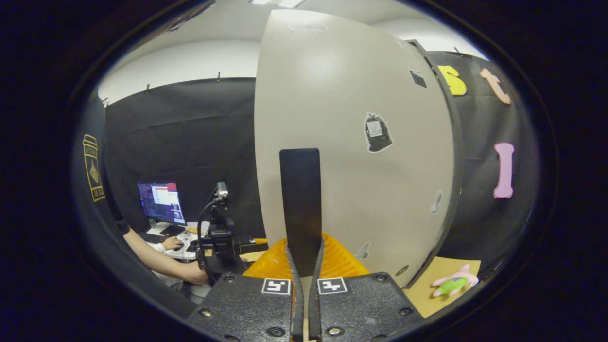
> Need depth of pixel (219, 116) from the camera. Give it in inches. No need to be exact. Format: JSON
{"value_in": 24}
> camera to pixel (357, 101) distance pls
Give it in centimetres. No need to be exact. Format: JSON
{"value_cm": 12}
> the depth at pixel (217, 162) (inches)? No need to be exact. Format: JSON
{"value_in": 24}
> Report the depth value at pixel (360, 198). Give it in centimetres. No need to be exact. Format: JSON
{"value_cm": 13}
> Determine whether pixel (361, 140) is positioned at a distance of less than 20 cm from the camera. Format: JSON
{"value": true}
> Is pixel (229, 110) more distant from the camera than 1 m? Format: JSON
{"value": false}
